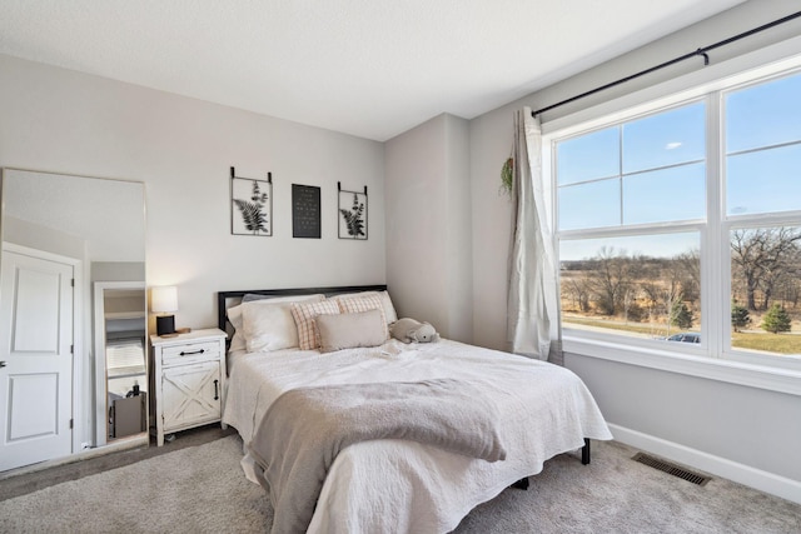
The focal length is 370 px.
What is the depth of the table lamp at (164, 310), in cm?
277.5
